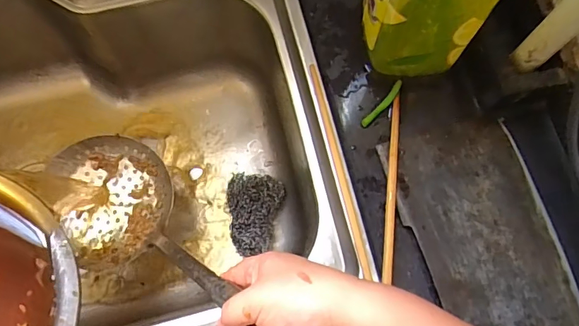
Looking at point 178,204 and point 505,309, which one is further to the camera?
point 178,204

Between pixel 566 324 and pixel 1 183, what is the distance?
468 millimetres

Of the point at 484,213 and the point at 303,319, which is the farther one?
the point at 484,213

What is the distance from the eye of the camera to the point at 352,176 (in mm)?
400

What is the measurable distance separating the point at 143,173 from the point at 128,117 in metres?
0.132

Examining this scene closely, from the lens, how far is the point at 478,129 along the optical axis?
402 mm

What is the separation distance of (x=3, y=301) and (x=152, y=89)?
13.46 inches

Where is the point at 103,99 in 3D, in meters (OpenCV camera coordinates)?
(-0.254, -0.086, 0.607)

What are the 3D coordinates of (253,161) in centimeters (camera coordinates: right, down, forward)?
(-4.7, -0.2, 57.7)

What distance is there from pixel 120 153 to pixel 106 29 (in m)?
0.138

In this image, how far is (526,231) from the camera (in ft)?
1.217

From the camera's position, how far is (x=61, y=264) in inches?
13.01

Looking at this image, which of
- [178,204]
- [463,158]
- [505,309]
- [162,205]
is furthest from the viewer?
[178,204]

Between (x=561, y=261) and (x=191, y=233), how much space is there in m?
0.399

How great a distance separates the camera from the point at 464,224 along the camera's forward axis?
37.4 cm

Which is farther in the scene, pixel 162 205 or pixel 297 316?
pixel 162 205

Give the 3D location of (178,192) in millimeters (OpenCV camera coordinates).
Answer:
(-145, 39, 577)

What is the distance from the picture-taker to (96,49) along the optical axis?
52.7cm

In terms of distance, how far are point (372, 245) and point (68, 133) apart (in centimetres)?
45.4

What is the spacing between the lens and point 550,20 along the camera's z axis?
0.341 m

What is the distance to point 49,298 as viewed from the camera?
0.328 meters

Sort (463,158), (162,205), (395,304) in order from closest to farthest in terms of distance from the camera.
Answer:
1. (395,304)
2. (463,158)
3. (162,205)

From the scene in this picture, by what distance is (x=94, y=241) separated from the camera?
0.486 m
